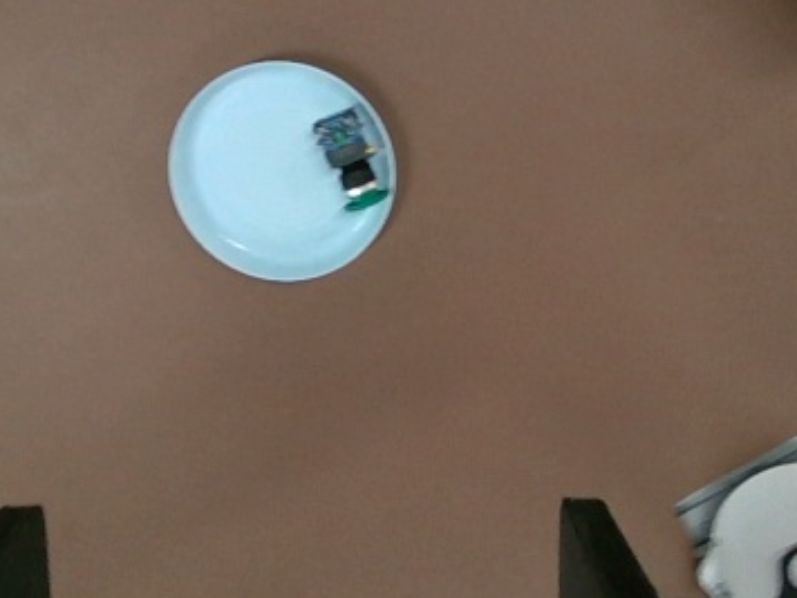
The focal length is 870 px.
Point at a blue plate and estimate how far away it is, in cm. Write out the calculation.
Position in the image: (256, 191)
Endpoints: (169, 171), (395, 171)
Size in pixels = 395 - 169 = 226 px
True size ≈ 18.6 cm
Distance = focal length * true size / size in pixels = 870 * 18.6 / 226 = 71.6 cm
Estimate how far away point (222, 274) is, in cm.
75.1
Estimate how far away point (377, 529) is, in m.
0.806
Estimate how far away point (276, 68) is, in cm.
68.8
